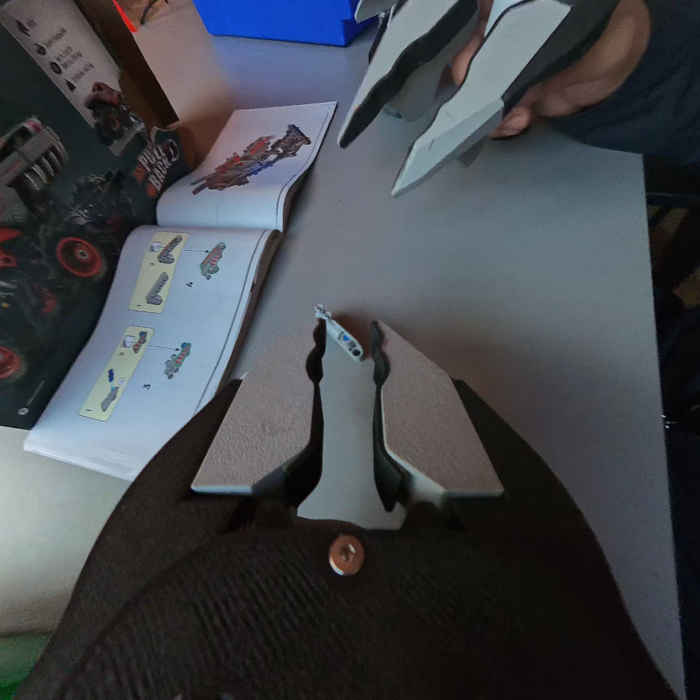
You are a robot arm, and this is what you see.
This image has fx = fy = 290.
the spot at (568,534)/the spot at (364,259) farther from lens ... the spot at (364,259)
nearest to cam (the spot at (607,310)|the spot at (279,209)) ... the spot at (607,310)
lens-to-spot at (422,251) distance ... 21 cm
the spot at (23,578) z distance from camera ... 16 cm
the spot at (401,442) range from camera ... 7 cm
